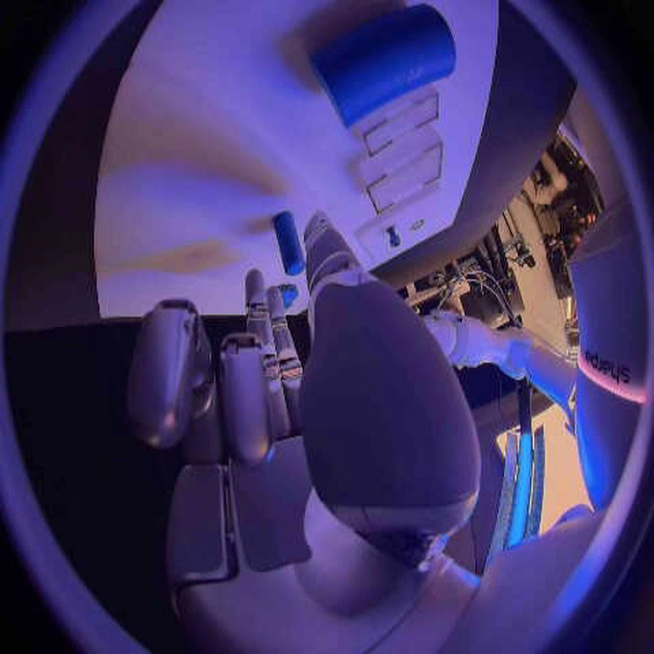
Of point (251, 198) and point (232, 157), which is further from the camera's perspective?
point (251, 198)

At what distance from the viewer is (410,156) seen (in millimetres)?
105

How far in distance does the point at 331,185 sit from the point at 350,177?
0.055ft

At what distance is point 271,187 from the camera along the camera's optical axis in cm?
11.3

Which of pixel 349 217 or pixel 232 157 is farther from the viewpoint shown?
pixel 349 217

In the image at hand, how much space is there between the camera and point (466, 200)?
21.6 cm

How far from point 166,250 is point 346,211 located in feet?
0.540

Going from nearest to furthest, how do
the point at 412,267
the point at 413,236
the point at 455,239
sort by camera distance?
the point at 413,236, the point at 455,239, the point at 412,267

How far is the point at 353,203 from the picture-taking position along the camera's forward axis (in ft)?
0.531

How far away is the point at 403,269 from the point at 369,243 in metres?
0.260

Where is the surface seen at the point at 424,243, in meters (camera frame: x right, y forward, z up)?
(0.207, 0.328, 0.136)

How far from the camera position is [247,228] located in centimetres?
13.6

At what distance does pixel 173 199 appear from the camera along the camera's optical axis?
80mm

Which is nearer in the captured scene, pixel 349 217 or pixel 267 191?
pixel 267 191

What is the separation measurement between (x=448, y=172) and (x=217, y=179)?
22.2 centimetres

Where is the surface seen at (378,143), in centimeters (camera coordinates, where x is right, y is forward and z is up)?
(3.7, 9.6, 9.8)

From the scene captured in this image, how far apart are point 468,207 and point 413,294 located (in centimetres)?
145.6

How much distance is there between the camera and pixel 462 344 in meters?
0.389

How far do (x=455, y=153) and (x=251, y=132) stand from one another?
0.611 ft

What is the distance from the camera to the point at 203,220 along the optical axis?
0.107 meters

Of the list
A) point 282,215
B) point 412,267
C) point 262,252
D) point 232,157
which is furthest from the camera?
point 412,267

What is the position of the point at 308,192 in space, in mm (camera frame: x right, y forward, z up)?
(-12, 131, 85)

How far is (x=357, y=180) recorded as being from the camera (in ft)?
0.447
